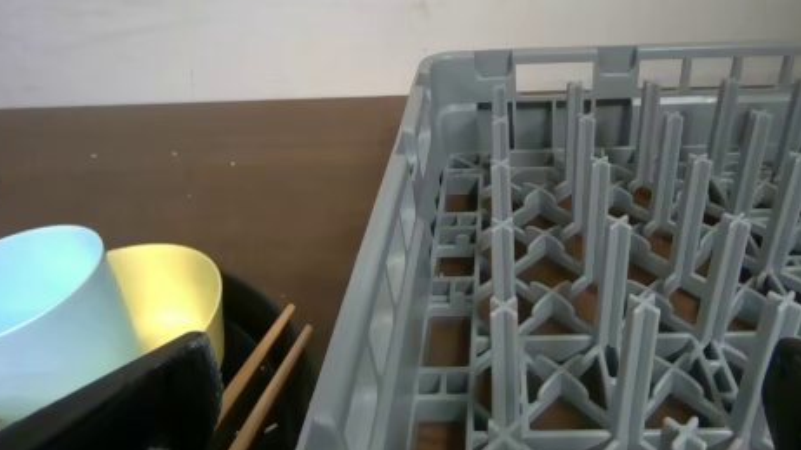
If one sentence says the grey rack @ column 659, row 263 is not left of centre and another says the grey rack @ column 659, row 263 is not right of centre, which sentence is correct, the first or the second? -> The first
Suppose the grey rack @ column 659, row 263 gets bumped rightward in the photo. Does that move it toward the centre? -> No
